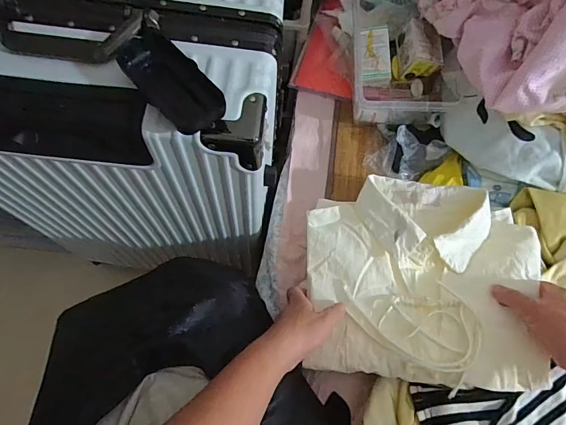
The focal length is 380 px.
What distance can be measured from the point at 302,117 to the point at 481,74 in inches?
11.20

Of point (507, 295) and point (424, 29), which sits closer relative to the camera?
point (507, 295)

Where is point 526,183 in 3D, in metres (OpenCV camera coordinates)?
(0.343, -0.040, 0.534)

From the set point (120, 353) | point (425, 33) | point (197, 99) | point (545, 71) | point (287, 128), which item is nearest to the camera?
point (197, 99)

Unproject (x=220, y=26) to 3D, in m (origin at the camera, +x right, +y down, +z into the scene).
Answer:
(-0.066, -0.197, 0.402)

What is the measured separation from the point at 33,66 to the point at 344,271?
0.416 m

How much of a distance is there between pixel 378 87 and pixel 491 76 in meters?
0.165

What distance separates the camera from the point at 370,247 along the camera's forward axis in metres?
0.520

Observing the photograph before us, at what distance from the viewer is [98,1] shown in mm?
402

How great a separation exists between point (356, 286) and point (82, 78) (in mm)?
390

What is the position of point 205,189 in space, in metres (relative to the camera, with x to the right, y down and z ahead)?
(-0.093, -0.027, 0.458)

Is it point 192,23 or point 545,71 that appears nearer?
point 192,23

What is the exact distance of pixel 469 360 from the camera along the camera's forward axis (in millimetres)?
429

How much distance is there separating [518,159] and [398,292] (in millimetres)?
243

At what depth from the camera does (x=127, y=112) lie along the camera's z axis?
355 mm

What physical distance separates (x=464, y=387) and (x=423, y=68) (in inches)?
17.84

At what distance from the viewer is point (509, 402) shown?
0.434m

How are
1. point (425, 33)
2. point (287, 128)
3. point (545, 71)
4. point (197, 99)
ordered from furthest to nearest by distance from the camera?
point (287, 128) → point (425, 33) → point (545, 71) → point (197, 99)

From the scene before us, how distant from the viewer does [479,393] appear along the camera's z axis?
44.4cm

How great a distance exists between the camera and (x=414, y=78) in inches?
24.23

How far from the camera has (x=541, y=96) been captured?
17.68 inches

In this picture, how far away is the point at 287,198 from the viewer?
0.608 meters
